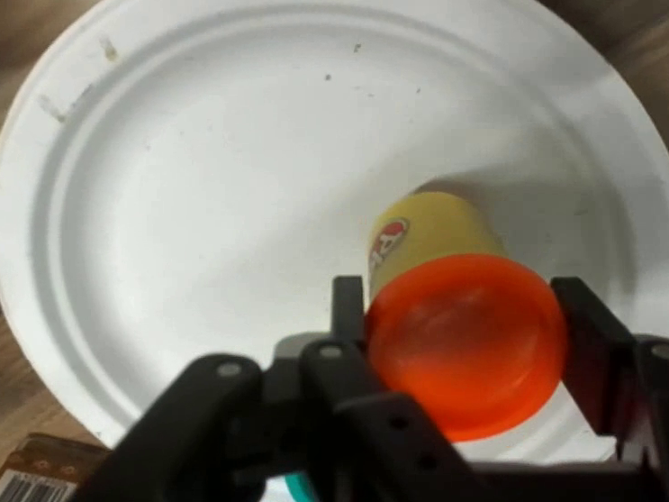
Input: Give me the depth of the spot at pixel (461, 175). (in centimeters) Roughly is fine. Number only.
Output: 20
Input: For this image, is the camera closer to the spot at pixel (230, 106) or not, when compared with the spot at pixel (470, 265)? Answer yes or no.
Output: No.
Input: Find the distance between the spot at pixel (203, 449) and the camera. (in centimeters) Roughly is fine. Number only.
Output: 10
